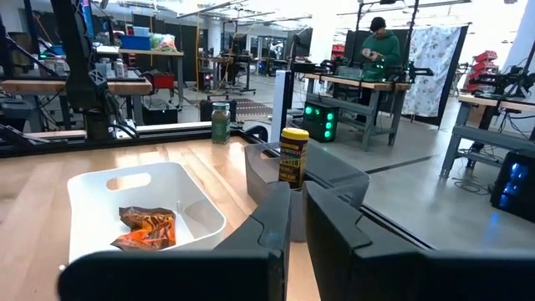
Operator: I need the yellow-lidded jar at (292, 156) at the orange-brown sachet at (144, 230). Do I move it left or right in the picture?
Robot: Left.
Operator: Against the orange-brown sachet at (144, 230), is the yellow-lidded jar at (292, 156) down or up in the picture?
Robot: Up.
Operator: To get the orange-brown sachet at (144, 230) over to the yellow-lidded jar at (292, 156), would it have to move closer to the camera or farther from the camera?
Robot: Farther.
